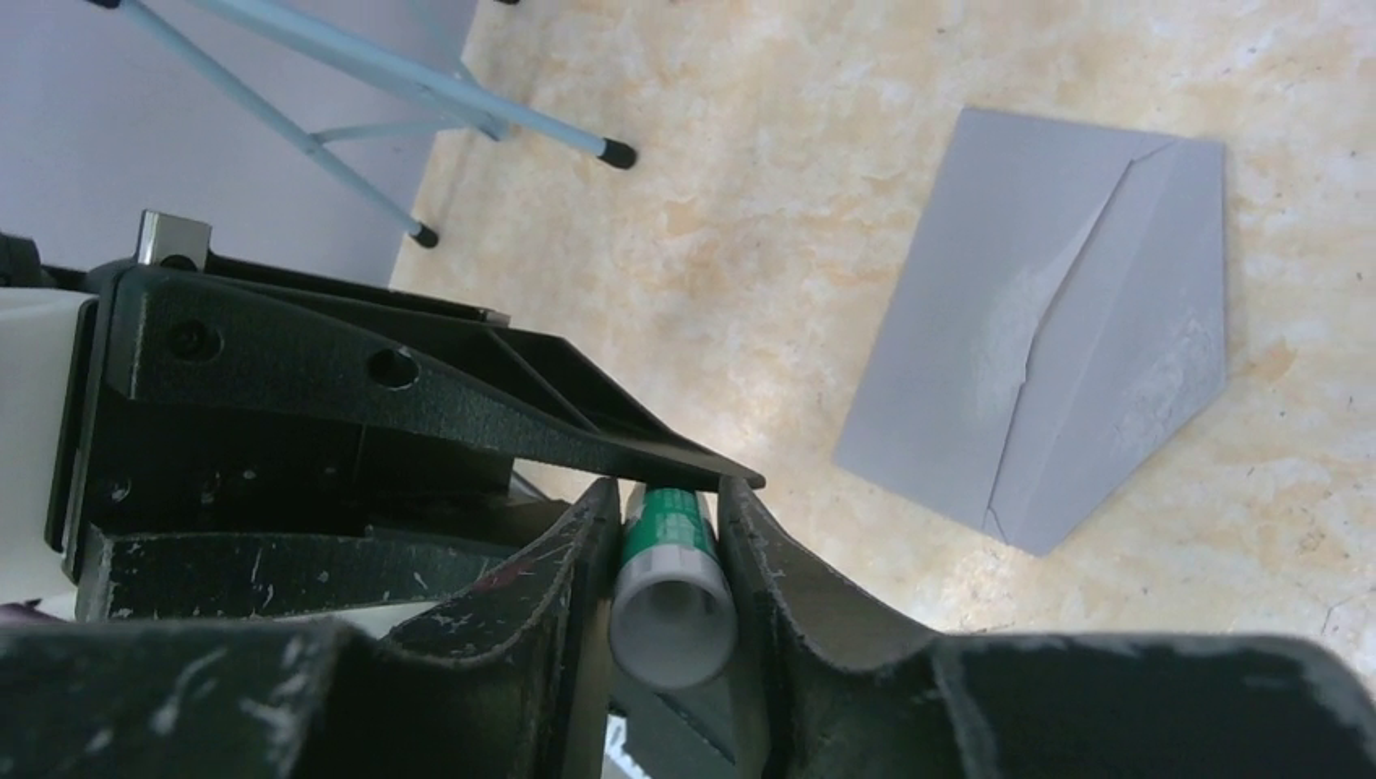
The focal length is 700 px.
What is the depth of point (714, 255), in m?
0.49
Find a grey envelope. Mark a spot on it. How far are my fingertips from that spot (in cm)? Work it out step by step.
Where the fingertips would meet: pixel (669, 491), depth ≈ 14.9 cm
Grey envelope: pixel (1049, 356), depth ≈ 36.8 cm
Ahead = object depth - fingertip depth = 36.8 - 14.9 = 21.9 cm
Right of the fingertips ≈ 19.4 cm
Down from the fingertips ≈ -4.1 cm
Distance = √(ahead² + right² + down²) = √(21.9² + 19.4² + (-4.1)²) = 29.5 cm
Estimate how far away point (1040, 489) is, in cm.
36.5
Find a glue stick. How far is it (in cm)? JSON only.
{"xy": [670, 599], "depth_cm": 10.9}
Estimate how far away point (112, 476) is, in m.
0.13
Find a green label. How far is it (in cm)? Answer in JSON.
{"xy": [670, 523], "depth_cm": 12.8}
